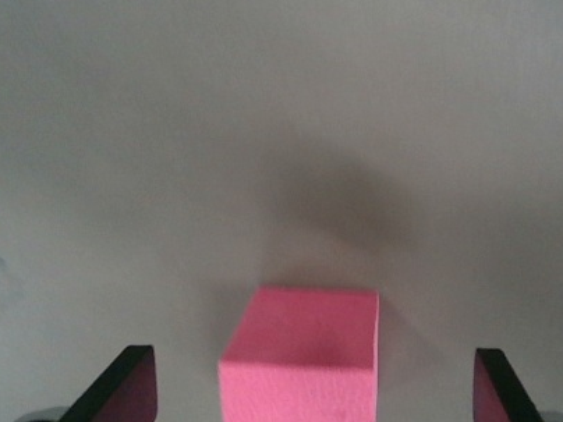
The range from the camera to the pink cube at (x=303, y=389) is 8 in.
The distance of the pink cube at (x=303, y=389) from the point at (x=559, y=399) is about 5 in.
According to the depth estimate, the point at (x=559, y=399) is 10 in from the camera.
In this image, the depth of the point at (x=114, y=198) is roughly 11 in.
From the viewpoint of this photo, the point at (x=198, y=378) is 12 in away.
